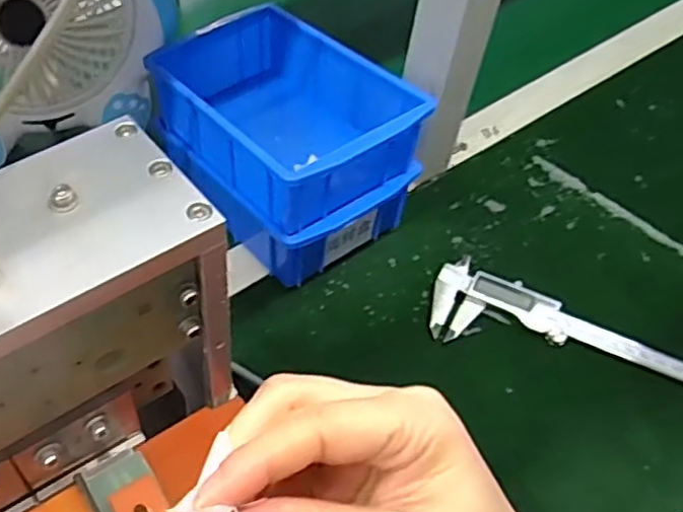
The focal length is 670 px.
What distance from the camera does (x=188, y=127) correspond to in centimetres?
52.8

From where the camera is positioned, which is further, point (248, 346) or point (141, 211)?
point (248, 346)

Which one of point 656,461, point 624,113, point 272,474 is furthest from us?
point 624,113

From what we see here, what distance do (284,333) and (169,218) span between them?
27.2cm

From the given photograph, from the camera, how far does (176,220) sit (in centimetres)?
25.0

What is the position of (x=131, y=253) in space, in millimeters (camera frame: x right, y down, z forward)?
(-78, -1, 239)

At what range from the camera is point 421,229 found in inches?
23.32

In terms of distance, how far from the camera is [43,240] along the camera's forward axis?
9.35 inches

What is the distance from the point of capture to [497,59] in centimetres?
147.7

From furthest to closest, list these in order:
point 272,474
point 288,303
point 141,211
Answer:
1. point 288,303
2. point 141,211
3. point 272,474

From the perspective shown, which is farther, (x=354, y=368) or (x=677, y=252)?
(x=677, y=252)

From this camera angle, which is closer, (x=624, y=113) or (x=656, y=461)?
(x=656, y=461)

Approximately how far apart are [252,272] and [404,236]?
13.2cm

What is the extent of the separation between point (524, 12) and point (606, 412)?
1.066 meters

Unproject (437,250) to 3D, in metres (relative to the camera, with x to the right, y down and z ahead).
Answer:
(0.072, -0.004, 0.577)

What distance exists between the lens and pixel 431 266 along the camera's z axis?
1.855 ft

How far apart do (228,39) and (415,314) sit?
0.911ft

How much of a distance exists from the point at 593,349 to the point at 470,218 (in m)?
0.143

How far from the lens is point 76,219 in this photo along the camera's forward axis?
0.809 feet

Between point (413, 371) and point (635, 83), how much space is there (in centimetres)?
40.9

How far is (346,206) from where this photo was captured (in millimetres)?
501

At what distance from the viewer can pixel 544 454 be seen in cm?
47.7

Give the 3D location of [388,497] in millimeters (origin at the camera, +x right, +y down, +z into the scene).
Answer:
(13, 75, 216)
